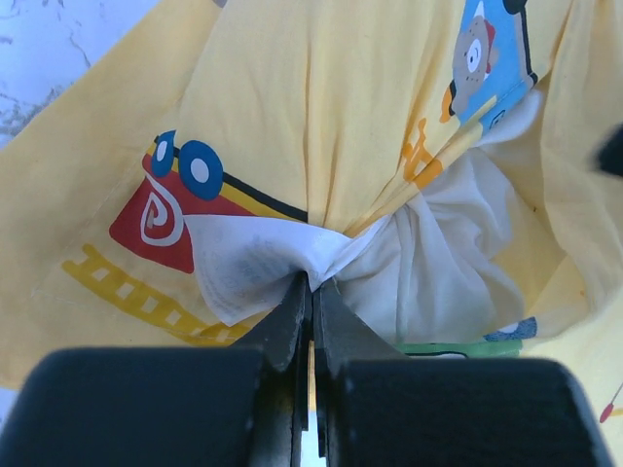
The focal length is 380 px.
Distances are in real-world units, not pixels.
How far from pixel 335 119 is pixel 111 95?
0.09 meters

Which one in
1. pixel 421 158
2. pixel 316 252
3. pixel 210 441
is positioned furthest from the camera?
pixel 421 158

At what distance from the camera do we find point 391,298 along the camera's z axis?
0.473 feet

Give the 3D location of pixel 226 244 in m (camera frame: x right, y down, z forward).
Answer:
(-0.030, 0.003, 0.126)

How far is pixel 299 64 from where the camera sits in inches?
4.56

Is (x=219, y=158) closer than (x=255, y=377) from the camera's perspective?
No

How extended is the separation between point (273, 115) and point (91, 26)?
0.310 feet

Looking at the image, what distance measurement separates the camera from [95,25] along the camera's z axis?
151 mm

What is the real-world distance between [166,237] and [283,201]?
0.162 feet

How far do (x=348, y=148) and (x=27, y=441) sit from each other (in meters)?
0.10

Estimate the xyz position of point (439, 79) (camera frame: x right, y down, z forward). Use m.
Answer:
(0.043, -0.054, 0.132)

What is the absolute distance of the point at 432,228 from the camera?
14.4 centimetres

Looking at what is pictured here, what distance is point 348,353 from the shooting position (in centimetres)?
7.2

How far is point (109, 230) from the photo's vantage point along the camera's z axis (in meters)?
0.14

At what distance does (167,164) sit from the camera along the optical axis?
0.13m

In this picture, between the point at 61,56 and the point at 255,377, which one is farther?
the point at 61,56

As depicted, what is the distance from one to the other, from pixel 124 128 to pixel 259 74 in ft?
0.22

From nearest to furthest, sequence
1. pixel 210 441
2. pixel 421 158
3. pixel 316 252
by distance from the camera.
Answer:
pixel 210 441 → pixel 316 252 → pixel 421 158

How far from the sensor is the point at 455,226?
158 millimetres

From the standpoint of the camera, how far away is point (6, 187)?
125 millimetres

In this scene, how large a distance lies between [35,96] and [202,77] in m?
0.06

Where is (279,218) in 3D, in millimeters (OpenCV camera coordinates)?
(-12, -5, 120)
